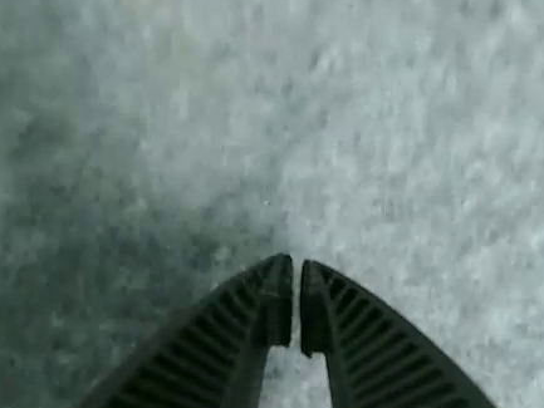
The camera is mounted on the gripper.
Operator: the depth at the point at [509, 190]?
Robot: around 132 mm
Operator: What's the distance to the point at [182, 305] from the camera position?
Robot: around 136 mm
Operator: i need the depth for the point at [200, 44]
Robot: around 143 mm
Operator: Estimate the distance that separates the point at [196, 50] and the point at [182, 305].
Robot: around 62 mm
